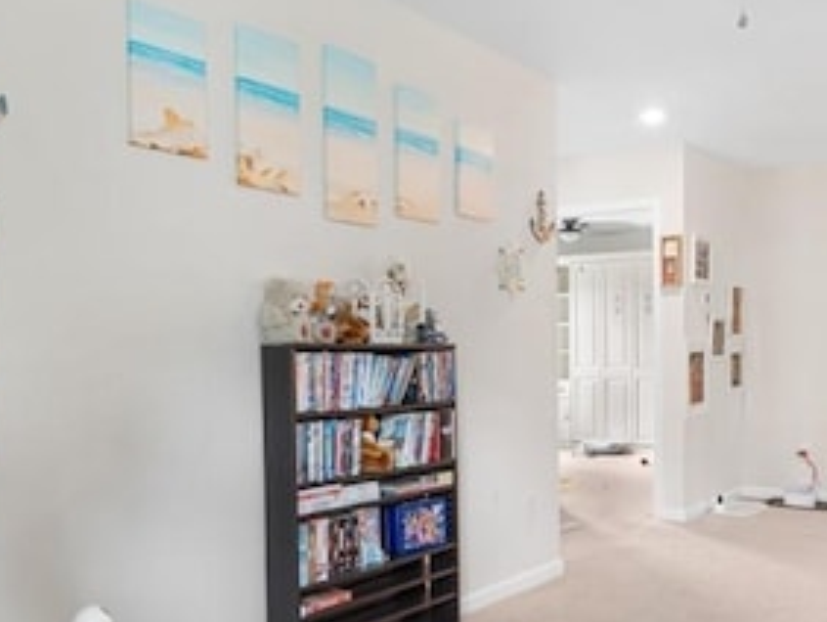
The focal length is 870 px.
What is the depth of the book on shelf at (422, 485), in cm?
339.7
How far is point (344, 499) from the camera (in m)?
3.031
